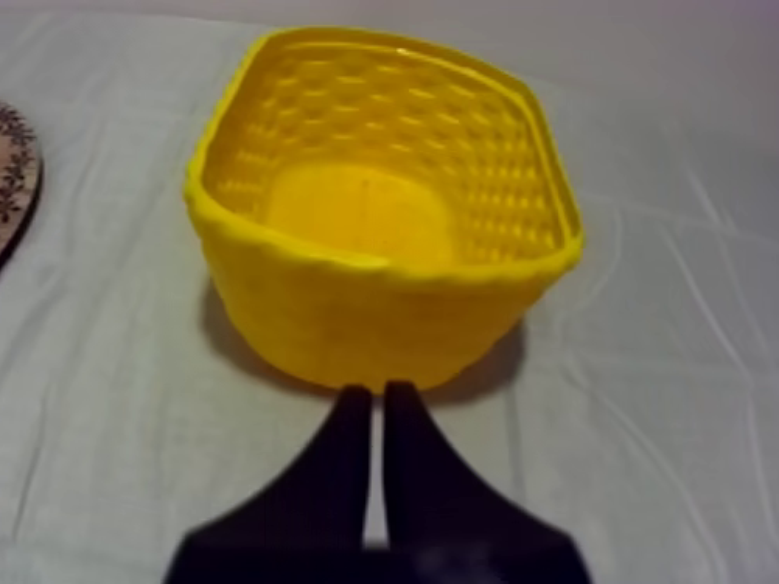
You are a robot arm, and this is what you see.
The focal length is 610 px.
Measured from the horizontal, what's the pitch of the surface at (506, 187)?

73°

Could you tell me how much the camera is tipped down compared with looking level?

46°

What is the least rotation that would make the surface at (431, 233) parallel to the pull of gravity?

89°

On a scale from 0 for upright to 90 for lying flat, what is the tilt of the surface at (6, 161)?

85°

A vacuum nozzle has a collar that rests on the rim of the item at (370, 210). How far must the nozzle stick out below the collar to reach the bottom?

10.4 cm

